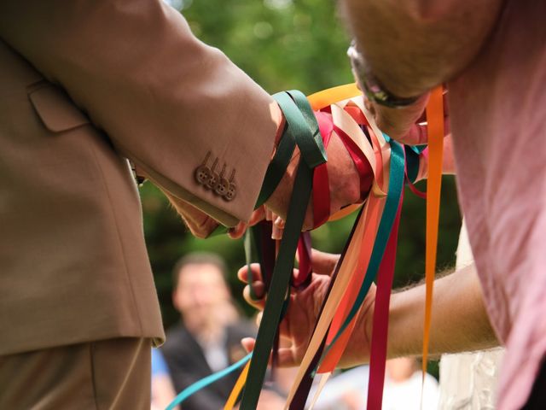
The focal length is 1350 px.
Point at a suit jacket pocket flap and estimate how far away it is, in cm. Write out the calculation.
Location: (55, 108)
Opposite edges: (31, 88), (79, 125)
Size in pixels = √((79 − 31)² + (125 − 88)²) = 61 px
Real size ≈ 8.0 cm
Depth = focal length × real size / size in pixels = 1350 × 8.0 / 61 = 177.0 cm
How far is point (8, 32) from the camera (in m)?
1.793
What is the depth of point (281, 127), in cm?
202.4
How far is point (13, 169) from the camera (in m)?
1.748
